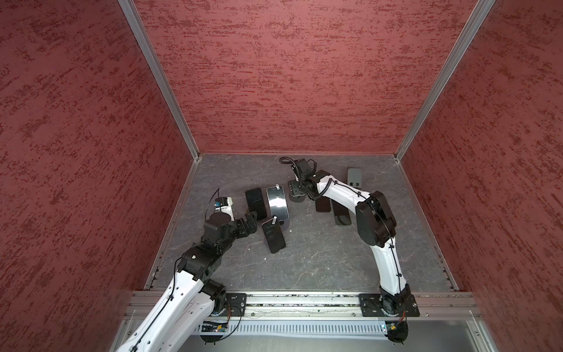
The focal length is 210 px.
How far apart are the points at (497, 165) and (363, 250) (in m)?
0.540
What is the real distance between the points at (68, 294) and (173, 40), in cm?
86.8
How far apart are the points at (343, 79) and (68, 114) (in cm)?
91.9
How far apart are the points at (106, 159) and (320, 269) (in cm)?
82.6
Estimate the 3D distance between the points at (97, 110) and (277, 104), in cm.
65.1
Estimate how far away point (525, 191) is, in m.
0.604
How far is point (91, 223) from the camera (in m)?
0.604
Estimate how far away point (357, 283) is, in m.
0.807
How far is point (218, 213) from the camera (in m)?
0.602
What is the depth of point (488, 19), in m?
0.722
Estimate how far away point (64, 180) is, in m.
0.531
